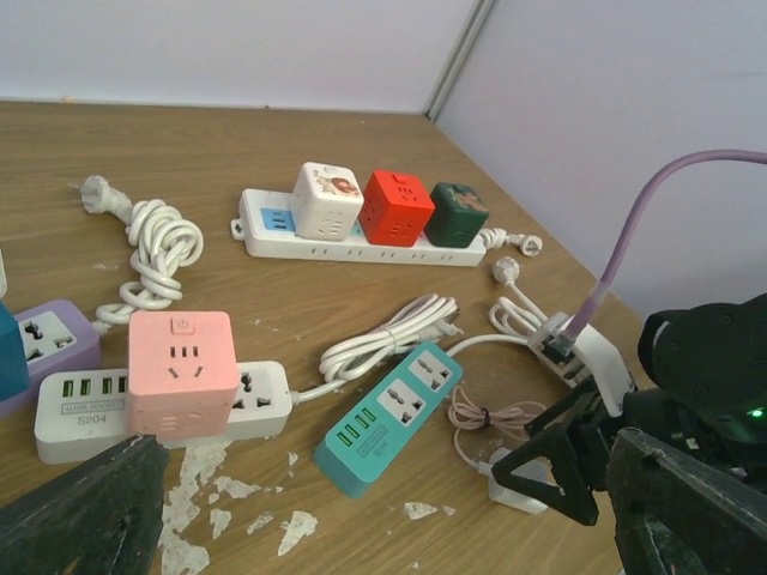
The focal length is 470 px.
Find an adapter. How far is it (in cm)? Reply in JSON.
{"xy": [361, 446], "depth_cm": 34.9}
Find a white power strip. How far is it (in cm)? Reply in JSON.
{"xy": [80, 419], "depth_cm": 28.7}
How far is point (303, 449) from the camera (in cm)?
36.2
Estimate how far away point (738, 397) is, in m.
0.217
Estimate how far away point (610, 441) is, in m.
0.304
